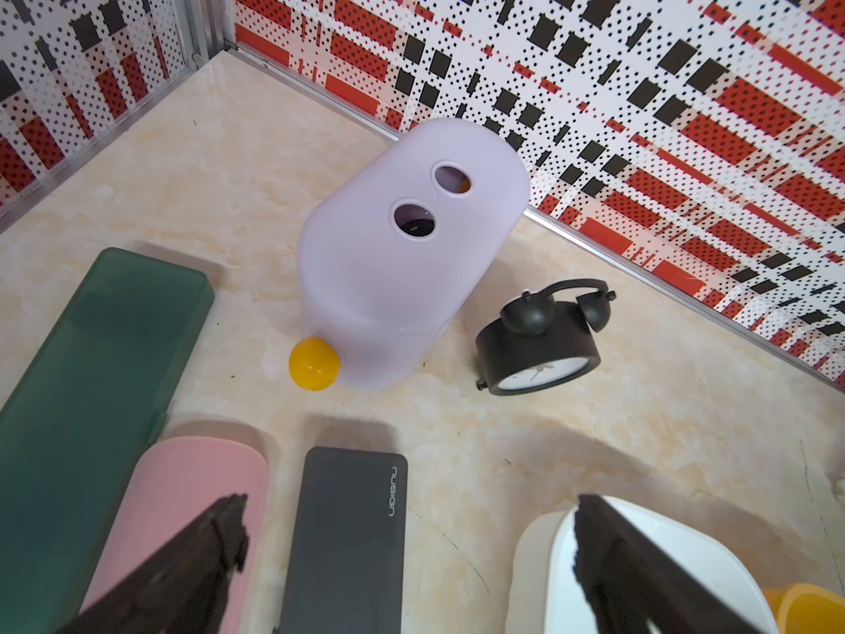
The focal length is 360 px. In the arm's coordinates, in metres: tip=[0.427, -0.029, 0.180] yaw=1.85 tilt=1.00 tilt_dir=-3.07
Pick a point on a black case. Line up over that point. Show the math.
Black case: at (350, 548)
Where the gripper would land: (333, 517)
Error right in the picture ≈ 0.012 m
Error up in the picture ≈ -0.015 m
Picture right, in the arm's axes = (cos(yaw), sin(yaw)) = (cos(1.85), sin(1.85)) = (-0.276, 0.961)
Picture up, in the arm's axes = (-sin(yaw), cos(yaw)) = (-0.961, -0.276)
Move = error right × picture right + error up × picture up = 0.012 × (-0.276, 0.961) + (-0.015) × (-0.961, -0.276) = (0.011, 0.016) m
Goal = tip + move = (0.427, -0.029) + (0.011, 0.016) = (0.438, -0.013) m
Distance to move = √(0.011² + 0.016²) = 0.019 m
Lined up to begin with (within 0.02 m)? 0.019 < 0.02, so yes
